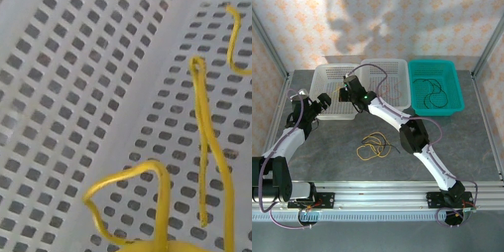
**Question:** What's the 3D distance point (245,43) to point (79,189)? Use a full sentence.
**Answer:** Point (245,43) and point (79,189) sit about 14.2 cm from each other.

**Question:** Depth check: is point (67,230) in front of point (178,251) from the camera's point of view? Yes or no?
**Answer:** no

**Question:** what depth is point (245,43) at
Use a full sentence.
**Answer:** Point (245,43) lies at roughly 24.2 cm from the camera.

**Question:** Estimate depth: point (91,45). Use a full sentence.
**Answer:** Seen from the camera, point (91,45) lies at a depth of 24.9 cm.

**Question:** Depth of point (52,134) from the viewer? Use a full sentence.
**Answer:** From the look of it, point (52,134) is 24.1 cm from the camera.

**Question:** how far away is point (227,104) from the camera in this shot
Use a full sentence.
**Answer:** In this image, the depth of point (227,104) is roughly 23.4 cm.

